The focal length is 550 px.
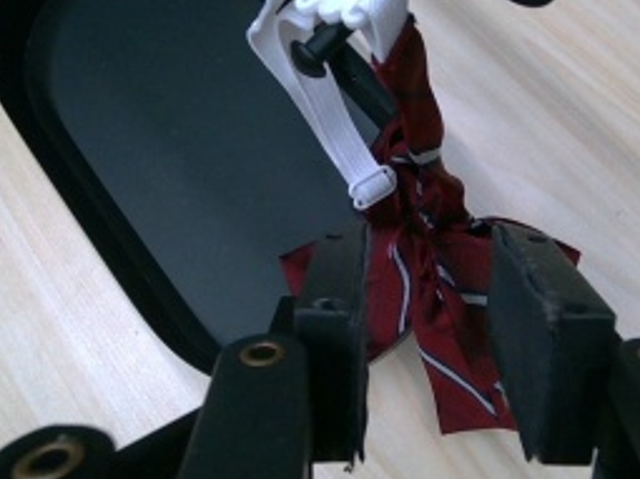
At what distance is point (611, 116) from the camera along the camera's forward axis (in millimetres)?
267

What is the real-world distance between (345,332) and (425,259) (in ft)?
0.50

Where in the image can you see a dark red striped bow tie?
(430, 254)

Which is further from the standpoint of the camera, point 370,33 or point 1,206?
point 1,206

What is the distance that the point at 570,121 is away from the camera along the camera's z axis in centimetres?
27.0

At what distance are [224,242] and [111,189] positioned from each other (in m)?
0.07

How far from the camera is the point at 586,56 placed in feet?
0.91

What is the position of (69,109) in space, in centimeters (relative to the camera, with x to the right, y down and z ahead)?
(-13.9, -7.4, 31.9)

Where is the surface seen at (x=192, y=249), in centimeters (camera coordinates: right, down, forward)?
(-6.4, 0.5, 28.7)

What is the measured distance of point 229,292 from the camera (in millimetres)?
279

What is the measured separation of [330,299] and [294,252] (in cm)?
19.5

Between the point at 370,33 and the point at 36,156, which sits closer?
the point at 370,33

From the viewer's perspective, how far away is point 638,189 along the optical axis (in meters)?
0.26

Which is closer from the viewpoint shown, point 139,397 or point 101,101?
point 139,397

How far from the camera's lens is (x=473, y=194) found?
27.1 centimetres

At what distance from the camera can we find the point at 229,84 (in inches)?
12.00

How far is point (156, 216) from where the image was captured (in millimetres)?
295

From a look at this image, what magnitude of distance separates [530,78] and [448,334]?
0.498 ft
